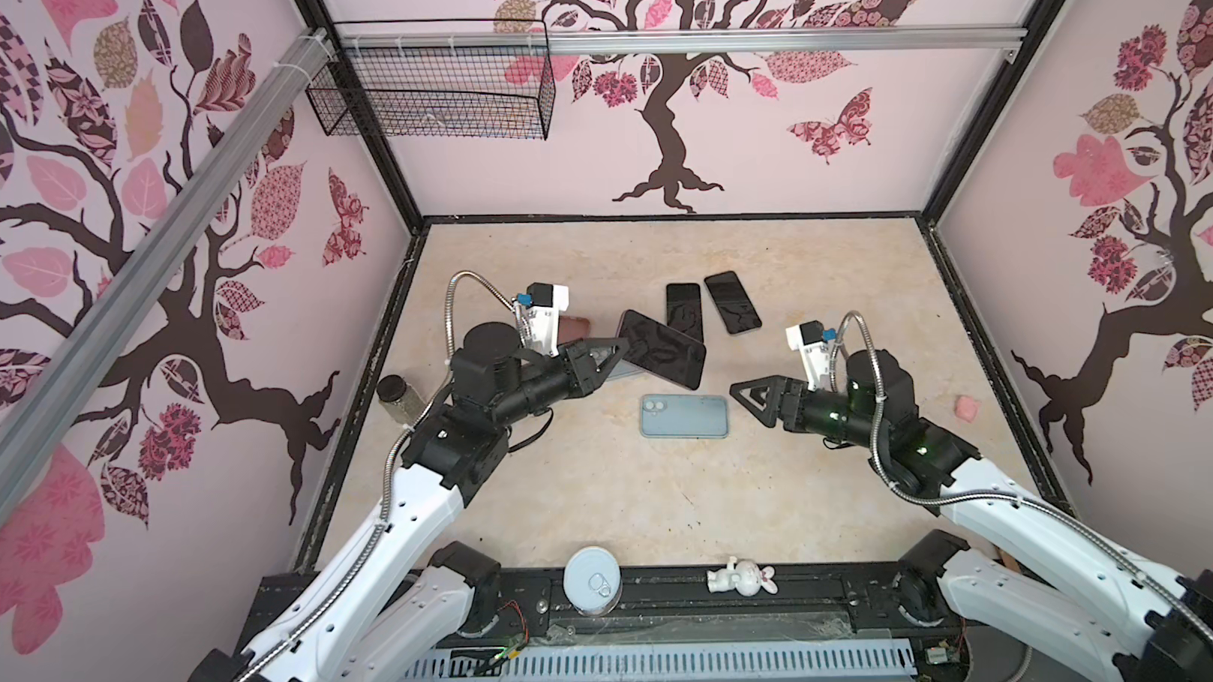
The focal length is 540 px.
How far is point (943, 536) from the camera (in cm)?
68.8
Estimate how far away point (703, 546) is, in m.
0.806
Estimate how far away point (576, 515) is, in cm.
83.4
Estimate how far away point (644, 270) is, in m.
1.148
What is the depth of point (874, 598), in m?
0.754
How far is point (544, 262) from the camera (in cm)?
116.1
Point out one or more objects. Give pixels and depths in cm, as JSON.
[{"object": "black phone tilted middle", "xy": [730, 297], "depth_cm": 108.3}, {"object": "small pink block", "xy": [965, 407], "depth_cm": 92.7}, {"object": "white rabbit figurine", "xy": [743, 577], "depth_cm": 74.6}, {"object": "white round can", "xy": [592, 583], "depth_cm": 72.1}]
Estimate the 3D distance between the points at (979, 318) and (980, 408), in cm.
26.4
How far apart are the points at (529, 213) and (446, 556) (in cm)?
77.3
